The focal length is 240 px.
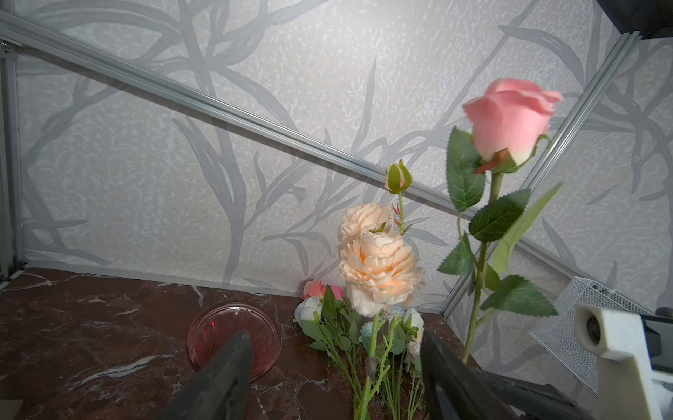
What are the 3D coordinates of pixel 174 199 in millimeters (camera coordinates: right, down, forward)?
(-349, -20, 510)

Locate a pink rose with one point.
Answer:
(509,116)

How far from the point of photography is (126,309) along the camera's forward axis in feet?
1.485

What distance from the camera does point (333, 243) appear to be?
2.229ft

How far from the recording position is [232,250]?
0.597m

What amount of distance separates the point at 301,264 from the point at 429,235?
1.382 feet

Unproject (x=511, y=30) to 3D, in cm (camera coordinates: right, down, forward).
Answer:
(42.1, -40.0, 56.3)

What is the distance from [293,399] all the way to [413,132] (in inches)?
23.97

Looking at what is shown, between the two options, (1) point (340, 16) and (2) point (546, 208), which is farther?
(2) point (546, 208)

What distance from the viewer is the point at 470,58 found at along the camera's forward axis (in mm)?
564

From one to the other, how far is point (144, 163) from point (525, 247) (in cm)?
102.6

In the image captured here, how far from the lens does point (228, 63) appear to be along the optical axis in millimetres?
440

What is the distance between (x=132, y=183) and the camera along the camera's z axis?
475 mm

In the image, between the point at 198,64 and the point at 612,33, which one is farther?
the point at 612,33

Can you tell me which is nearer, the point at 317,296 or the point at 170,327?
the point at 170,327

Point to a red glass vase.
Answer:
(233, 331)

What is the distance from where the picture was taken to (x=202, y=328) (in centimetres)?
26.3

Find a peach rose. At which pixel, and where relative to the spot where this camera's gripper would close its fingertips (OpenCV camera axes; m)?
(378, 269), offset (0.035, -0.006, 0.093)

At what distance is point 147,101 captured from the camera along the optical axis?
16.85 inches

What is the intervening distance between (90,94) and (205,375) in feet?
1.822
